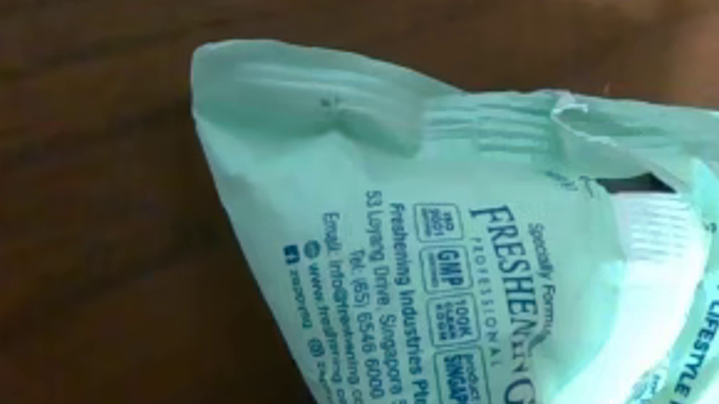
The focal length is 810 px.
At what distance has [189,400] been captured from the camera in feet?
0.312

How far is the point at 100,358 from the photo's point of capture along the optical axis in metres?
0.091

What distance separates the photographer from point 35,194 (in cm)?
8.9

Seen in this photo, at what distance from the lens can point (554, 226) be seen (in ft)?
0.248

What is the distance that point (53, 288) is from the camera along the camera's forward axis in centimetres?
9.0

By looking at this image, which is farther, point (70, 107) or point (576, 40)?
point (576, 40)

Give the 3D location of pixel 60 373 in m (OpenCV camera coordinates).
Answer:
(-0.032, 0.018, 0.090)

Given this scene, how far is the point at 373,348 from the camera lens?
0.242ft

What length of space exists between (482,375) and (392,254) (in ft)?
0.045

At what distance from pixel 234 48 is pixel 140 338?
0.035 meters

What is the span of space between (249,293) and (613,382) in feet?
0.143

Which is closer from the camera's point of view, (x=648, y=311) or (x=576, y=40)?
(x=648, y=311)

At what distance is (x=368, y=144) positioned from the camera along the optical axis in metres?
0.080

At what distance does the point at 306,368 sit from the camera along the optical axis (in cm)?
7.6

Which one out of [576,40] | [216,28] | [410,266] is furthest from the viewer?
[576,40]

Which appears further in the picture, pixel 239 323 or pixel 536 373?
pixel 239 323

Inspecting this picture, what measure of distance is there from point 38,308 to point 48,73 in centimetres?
2.5

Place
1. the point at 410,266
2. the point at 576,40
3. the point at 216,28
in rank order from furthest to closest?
the point at 576,40 → the point at 216,28 → the point at 410,266

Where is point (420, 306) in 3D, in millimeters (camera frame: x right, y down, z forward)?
(6, 10, 73)

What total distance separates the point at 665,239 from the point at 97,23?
6.5 cm

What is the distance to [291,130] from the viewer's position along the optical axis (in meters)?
0.080

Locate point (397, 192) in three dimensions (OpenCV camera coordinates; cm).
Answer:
(0.4, -0.1, 7.5)

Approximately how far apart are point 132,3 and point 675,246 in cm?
6.4
